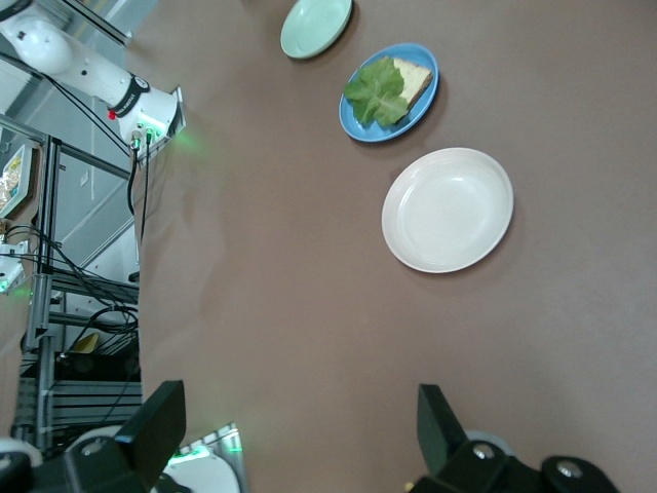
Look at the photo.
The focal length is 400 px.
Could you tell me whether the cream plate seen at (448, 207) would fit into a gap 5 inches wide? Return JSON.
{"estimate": false}

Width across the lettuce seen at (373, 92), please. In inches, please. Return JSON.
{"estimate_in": 4.0}

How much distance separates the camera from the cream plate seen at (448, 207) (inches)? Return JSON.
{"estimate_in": 24.0}

